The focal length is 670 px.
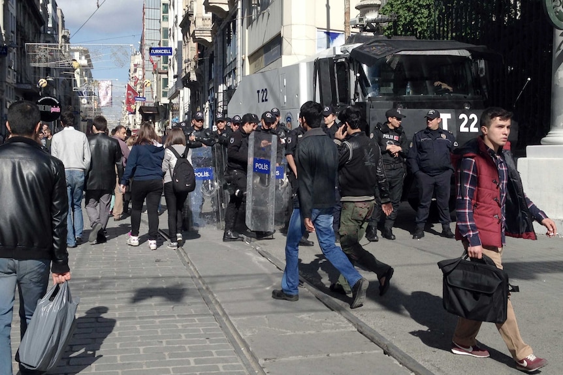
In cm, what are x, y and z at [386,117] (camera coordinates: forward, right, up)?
(1054, 165, 109)

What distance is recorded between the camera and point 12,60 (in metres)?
49.9

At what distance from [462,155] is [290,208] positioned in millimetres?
6932

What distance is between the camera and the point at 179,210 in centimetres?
1021

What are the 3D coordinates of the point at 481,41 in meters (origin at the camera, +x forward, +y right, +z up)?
(14.16, 4.20, 3.08)

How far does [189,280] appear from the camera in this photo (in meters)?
7.73

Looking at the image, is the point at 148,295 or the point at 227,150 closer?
the point at 148,295

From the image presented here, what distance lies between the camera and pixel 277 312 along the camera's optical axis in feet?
20.8

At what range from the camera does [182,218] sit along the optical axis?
11000 millimetres

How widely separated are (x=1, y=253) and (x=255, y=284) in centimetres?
375

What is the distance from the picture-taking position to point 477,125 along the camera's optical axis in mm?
11469

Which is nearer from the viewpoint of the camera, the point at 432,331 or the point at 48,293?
the point at 48,293

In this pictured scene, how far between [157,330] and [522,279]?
422 centimetres

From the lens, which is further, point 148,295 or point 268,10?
point 268,10

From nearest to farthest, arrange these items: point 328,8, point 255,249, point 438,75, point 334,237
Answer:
point 334,237
point 255,249
point 438,75
point 328,8

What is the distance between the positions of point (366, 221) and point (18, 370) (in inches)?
137

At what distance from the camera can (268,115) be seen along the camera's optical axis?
10172 mm

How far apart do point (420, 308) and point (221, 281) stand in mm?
2343

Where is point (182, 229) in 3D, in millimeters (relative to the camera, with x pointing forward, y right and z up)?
(11773, -1731, -743)

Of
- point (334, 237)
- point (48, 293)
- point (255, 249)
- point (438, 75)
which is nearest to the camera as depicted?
point (48, 293)

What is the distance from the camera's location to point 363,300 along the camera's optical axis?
634 cm

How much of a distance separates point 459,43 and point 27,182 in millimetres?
9711

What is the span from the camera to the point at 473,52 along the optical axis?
11992 mm
